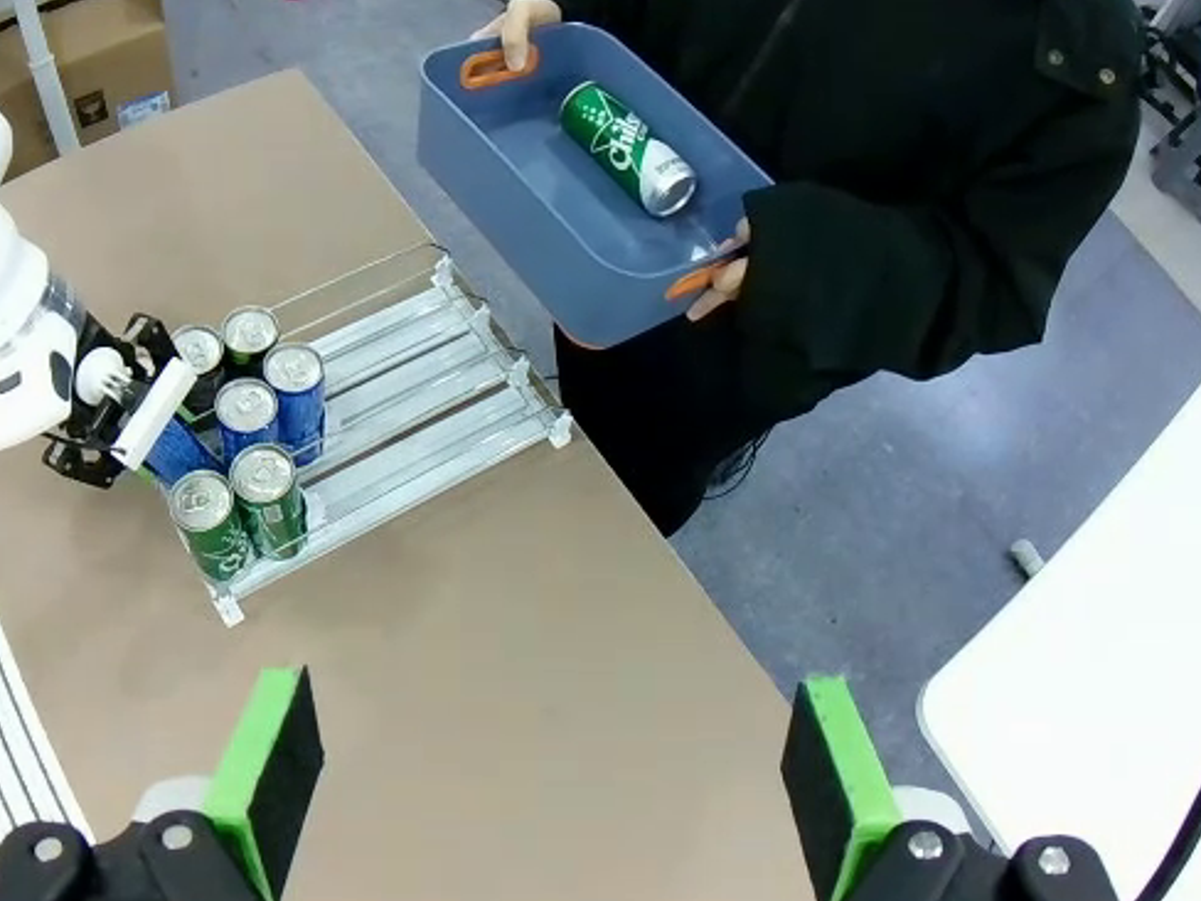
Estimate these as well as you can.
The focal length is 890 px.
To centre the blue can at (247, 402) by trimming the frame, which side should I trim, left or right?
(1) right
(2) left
(1)
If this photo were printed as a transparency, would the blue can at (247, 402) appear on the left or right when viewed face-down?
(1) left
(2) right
(2)
